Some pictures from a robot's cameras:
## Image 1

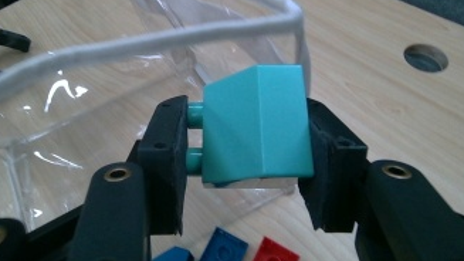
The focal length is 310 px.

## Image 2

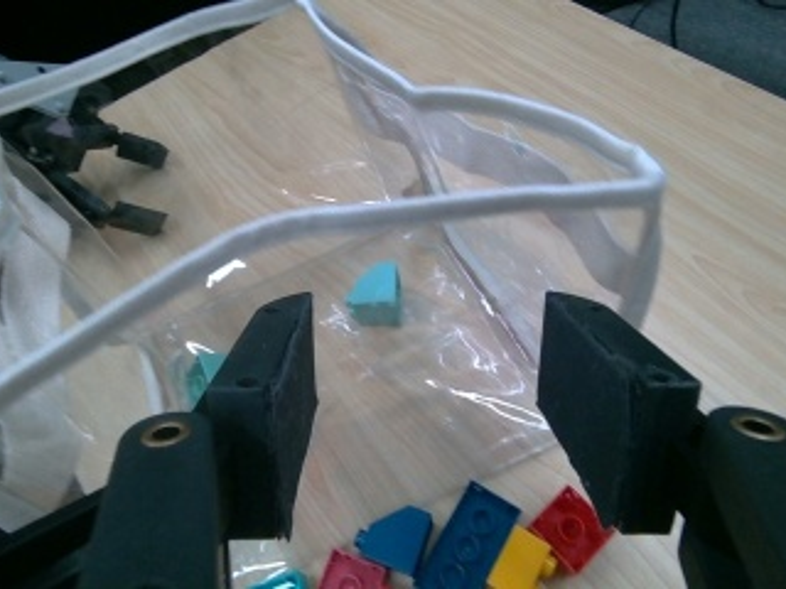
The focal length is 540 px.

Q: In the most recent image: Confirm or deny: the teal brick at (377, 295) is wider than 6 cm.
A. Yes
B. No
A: B.
